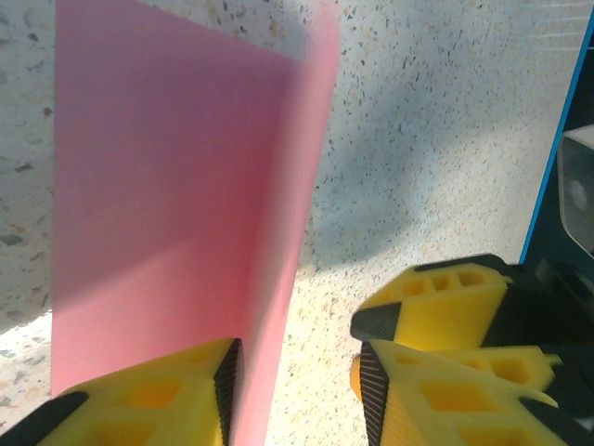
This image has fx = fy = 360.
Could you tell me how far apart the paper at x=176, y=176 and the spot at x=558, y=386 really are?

about 5.1 in

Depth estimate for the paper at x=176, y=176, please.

about 4.4 in

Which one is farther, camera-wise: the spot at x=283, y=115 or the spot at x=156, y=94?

the spot at x=283, y=115

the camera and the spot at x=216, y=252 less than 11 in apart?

yep

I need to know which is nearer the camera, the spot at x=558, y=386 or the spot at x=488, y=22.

the spot at x=558, y=386

